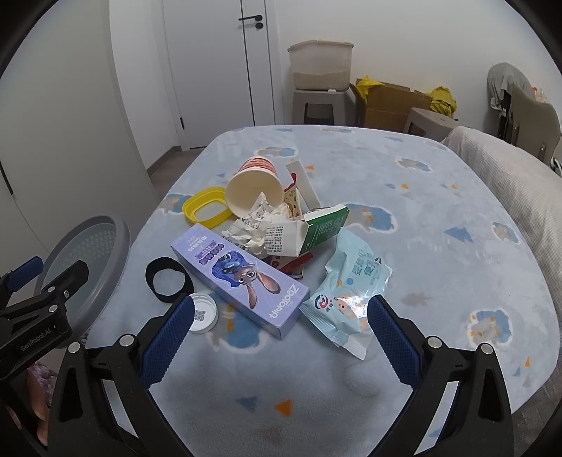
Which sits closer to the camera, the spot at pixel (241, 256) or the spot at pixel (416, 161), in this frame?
The spot at pixel (241, 256)
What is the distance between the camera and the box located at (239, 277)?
Around 18.1 cm
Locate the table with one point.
(457, 197)
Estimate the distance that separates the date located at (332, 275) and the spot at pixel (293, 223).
I can't see the date here.
